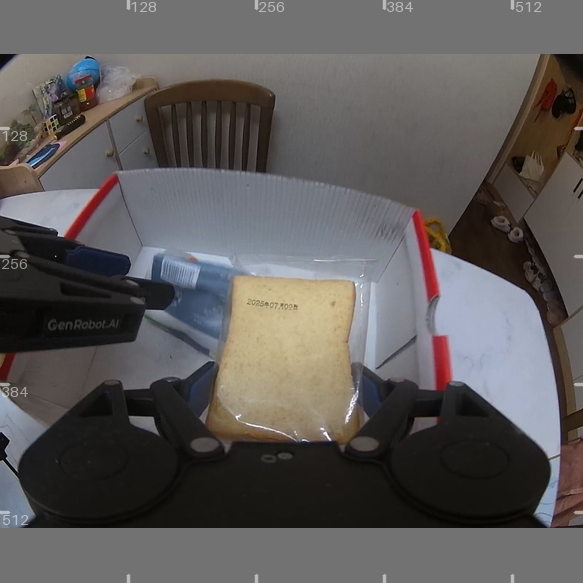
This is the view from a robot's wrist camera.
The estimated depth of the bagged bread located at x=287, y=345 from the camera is 14 cm.
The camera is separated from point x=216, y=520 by 3 cm.
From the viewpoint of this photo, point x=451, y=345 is 26 cm away.
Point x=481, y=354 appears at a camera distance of 25 cm.
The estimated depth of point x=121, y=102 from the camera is 55 cm.
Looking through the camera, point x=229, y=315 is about 15 cm away.
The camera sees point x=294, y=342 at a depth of 14 cm.
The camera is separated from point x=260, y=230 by 24 cm.
